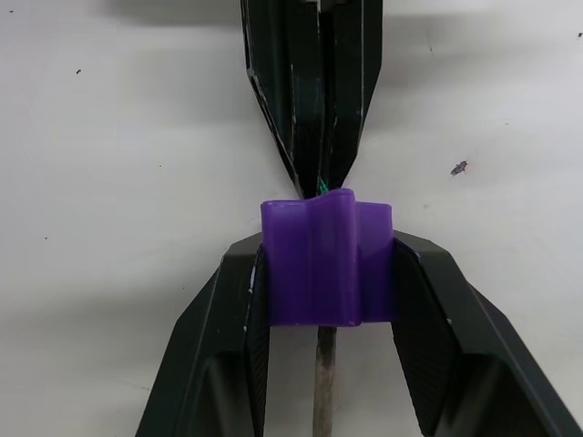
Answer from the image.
Q: What distance is there between the spot at 261,21 and the spot at 327,164?
a) 0.083 meters
b) 0.038 meters
A: b)
Q: Camera-to-spot at 261,21 range?
a) 0.123 meters
b) 0.085 meters
A: b)
Q: what is distance of the spot at 161,48 to the camera
a) 0.116 meters
b) 0.246 meters
A: a)
Q: Distance from camera to the spot at 445,90 minus distance to the spot at 270,251: what is it?
a) 0.159 meters
b) 0.042 meters
c) 0.082 meters
d) 0.309 meters
A: b)
